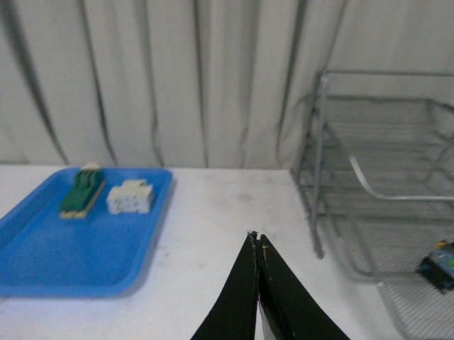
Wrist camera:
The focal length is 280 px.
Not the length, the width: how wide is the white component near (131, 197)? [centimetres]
8.2 cm

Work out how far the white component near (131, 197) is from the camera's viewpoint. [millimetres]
519 mm

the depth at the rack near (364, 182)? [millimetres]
332 mm

